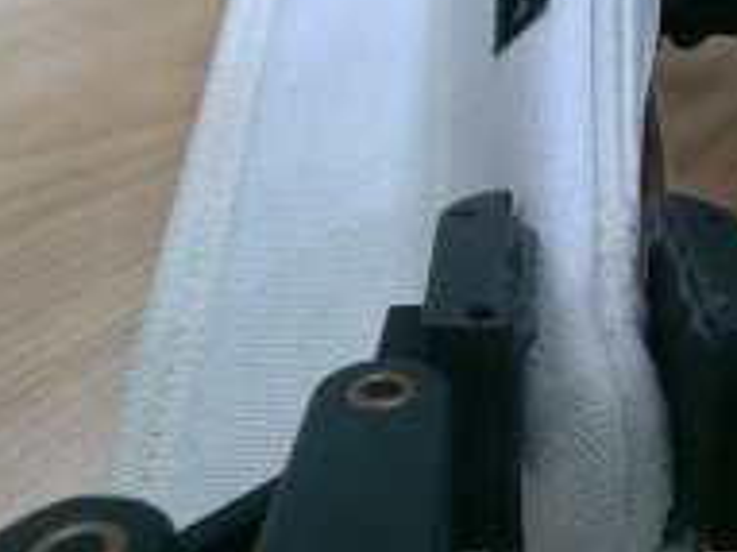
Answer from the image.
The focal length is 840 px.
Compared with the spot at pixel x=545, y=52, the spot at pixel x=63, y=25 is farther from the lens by 9.5 cm.
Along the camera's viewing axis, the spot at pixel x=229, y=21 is 22.3 cm out.
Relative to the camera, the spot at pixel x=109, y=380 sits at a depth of 18.1 cm.
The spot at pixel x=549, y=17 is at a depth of 13.7 cm.
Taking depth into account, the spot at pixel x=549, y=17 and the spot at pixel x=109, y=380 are 11.3 cm apart.
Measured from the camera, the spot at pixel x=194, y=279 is 18.8 cm away.
